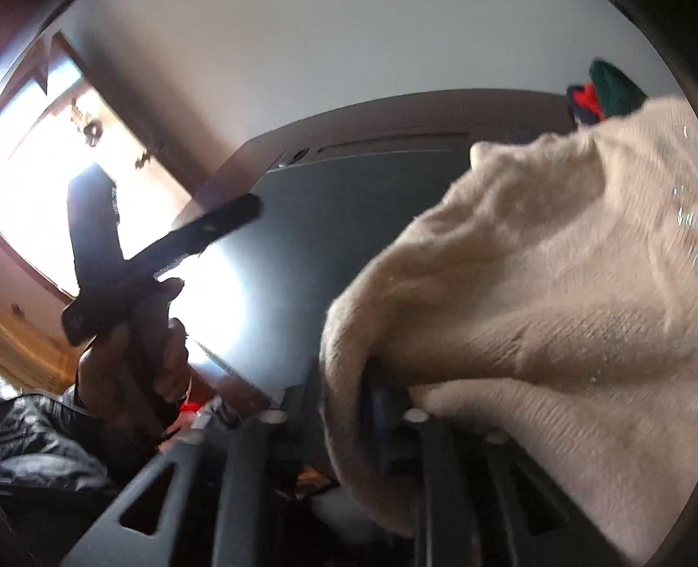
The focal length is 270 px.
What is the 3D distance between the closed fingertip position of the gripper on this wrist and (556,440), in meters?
0.098

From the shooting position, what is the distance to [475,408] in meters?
0.076

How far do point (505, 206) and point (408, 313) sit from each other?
0.082m

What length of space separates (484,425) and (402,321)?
52mm

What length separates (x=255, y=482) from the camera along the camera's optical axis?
4.8cm

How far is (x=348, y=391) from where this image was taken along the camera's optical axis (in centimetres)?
9.6

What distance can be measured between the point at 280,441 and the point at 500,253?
124 mm

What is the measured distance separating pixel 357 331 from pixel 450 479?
0.062m

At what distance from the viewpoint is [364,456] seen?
95 mm

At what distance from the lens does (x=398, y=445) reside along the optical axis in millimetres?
66

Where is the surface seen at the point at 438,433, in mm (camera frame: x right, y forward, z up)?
(25, 64, -37)

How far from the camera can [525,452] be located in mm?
57

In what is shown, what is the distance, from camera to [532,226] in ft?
0.385

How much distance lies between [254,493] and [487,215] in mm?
146

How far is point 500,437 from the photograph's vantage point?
0.067m

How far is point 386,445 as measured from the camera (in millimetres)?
66

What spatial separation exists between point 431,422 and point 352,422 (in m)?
0.036

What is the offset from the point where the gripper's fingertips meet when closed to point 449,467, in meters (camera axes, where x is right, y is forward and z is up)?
(0.024, -0.077, -0.004)

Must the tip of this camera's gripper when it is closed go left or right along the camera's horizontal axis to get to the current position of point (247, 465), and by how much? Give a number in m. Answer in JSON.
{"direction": "left", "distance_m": 0.025}

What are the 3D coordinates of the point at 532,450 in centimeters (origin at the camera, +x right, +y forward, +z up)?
(5.5, 5.6, -4.5)

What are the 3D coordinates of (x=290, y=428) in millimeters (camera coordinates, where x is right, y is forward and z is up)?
(-16, 71, -38)
